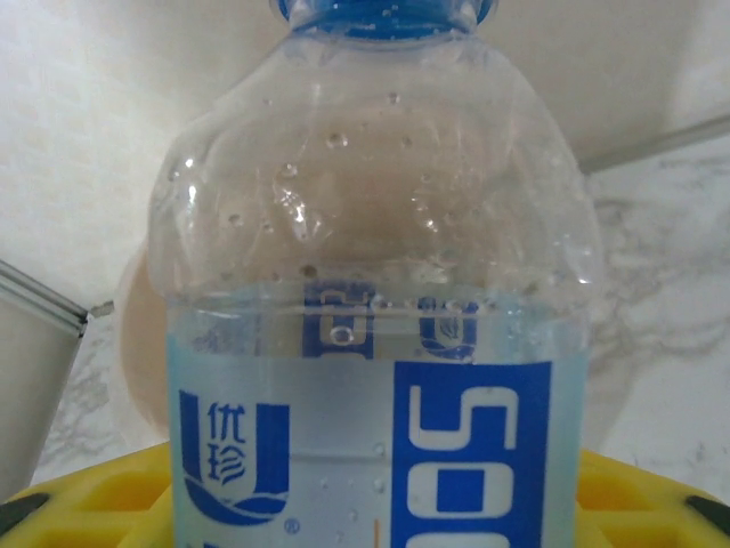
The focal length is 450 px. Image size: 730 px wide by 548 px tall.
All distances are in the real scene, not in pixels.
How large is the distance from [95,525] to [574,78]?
1.950 feet

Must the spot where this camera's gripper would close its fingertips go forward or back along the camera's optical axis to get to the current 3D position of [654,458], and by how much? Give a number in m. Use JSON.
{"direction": "forward", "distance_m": 0.301}

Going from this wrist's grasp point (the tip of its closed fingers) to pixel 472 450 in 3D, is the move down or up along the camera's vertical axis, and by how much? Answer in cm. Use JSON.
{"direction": "up", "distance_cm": 1.9}

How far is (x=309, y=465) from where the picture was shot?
0.042 metres

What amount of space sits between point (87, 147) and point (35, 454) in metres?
0.487

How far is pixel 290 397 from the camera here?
4.3 cm

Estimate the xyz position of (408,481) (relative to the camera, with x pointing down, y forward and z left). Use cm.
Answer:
(1.9, 4.3, -0.4)

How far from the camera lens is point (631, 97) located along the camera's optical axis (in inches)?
21.17

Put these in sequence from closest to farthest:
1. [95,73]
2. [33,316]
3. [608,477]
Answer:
1. [608,477]
2. [95,73]
3. [33,316]

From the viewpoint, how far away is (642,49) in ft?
1.607

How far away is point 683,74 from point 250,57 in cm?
49.5

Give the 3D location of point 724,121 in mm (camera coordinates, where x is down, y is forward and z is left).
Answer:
(-198, 564, -456)

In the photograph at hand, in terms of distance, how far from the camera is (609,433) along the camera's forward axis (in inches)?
16.41

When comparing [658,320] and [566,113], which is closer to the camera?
[658,320]

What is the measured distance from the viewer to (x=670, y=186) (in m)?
0.531

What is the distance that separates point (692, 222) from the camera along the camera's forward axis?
498 mm

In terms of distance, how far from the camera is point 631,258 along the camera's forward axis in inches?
19.71

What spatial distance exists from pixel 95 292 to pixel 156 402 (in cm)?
67.2

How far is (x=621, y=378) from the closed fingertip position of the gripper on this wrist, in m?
0.432

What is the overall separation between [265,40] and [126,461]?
0.476m

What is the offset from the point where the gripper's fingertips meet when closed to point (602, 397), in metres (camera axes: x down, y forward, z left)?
(0.081, 0.342, -0.232)

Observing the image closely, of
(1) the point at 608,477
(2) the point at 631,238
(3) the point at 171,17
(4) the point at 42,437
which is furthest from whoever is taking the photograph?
(4) the point at 42,437

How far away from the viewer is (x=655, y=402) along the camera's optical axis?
417 millimetres

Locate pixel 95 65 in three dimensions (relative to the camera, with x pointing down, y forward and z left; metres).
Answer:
(-0.224, 0.469, 0.284)

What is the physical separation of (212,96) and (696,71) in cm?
55.7

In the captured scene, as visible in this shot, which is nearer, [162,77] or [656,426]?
[656,426]
